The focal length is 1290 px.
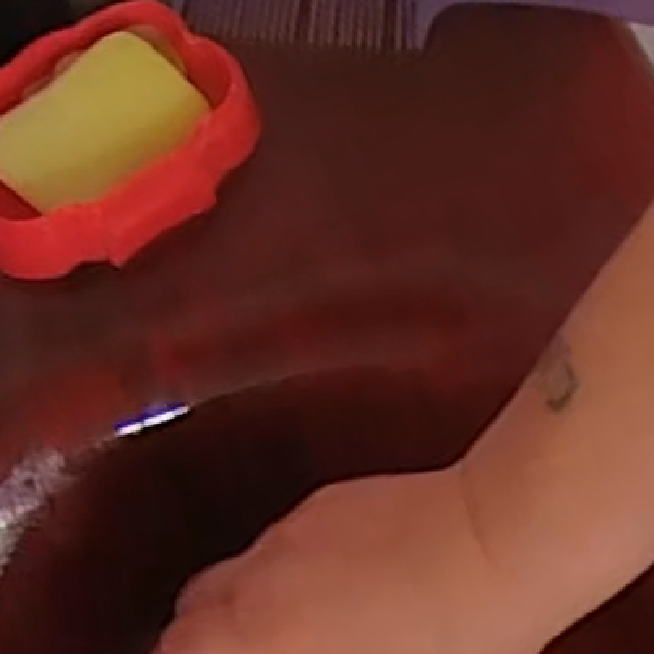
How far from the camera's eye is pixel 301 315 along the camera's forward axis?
51.2 cm

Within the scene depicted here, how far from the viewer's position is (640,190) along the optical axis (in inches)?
20.32

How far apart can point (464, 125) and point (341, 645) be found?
226 mm

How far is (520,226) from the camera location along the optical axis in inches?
20.51

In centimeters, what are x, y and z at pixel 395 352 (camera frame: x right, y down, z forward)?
(2.7, 1.0, 51.4)

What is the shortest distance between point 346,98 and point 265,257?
75 millimetres

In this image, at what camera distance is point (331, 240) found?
521mm

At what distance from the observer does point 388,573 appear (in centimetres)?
39.7

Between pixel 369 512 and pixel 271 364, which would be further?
pixel 271 364

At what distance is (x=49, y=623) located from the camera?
1.599ft

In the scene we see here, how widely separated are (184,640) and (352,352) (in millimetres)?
138

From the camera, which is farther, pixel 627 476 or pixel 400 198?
pixel 400 198

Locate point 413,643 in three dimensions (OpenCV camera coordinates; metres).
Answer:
(0.025, 0.093, 0.391)

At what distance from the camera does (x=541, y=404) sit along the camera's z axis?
1.281 ft

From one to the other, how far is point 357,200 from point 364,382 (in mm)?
74

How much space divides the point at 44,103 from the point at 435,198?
0.161 meters

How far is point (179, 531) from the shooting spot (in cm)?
50.1

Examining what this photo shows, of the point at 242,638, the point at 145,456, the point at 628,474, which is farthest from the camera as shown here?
the point at 145,456

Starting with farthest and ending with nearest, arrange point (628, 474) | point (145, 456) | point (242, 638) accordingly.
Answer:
point (145, 456), point (242, 638), point (628, 474)

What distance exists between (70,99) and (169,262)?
0.075m

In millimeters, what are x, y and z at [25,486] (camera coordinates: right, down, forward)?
(-113, 59, 482)

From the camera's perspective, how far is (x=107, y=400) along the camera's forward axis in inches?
19.39

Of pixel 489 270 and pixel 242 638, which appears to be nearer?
pixel 242 638
